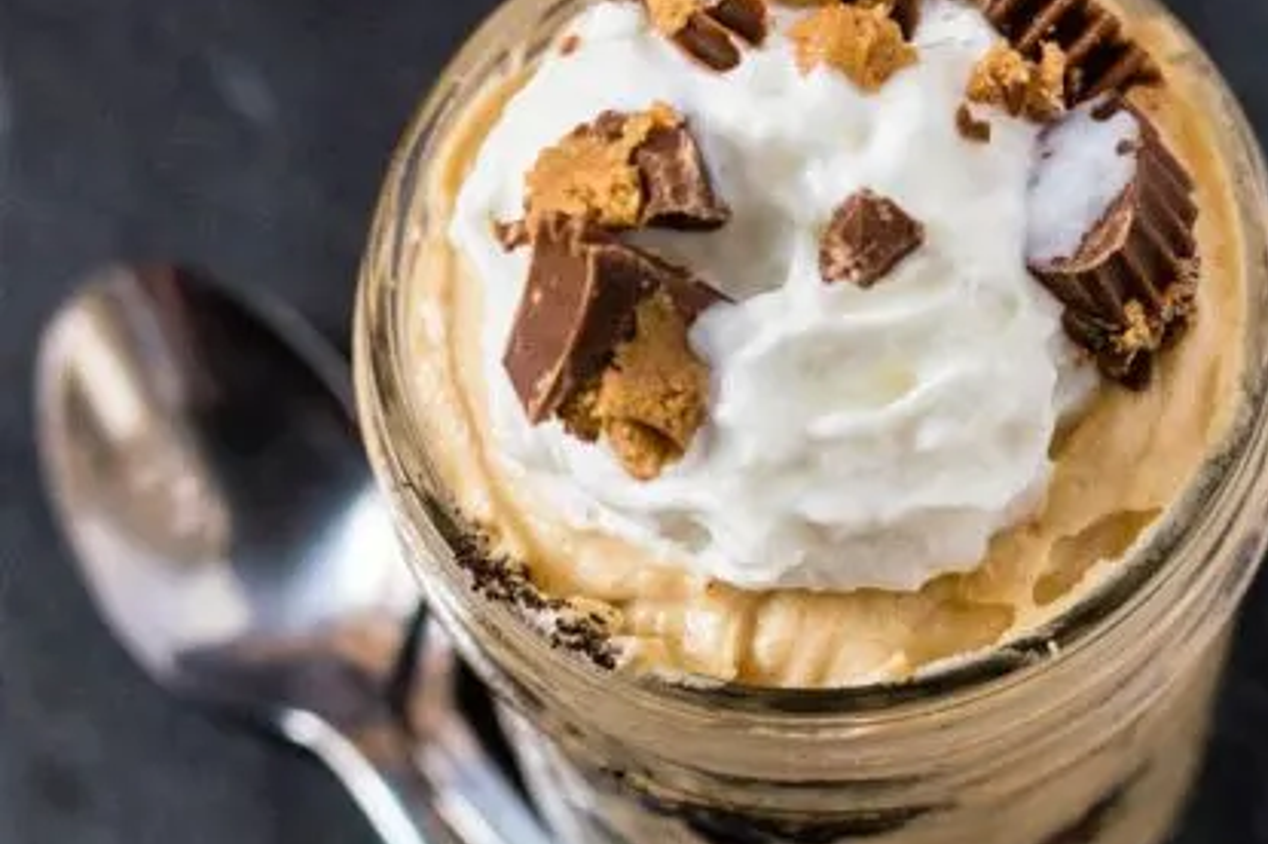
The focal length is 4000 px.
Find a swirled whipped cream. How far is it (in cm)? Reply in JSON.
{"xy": [808, 347], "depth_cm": 31.7}
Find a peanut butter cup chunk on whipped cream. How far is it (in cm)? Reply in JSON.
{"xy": [1122, 243], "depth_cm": 31.8}
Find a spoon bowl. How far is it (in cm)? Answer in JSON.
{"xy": [221, 493], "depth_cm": 42.8}
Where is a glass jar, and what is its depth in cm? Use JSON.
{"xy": [869, 769], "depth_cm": 33.1}
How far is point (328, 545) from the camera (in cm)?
42.3
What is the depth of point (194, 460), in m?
0.430
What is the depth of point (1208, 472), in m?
0.327
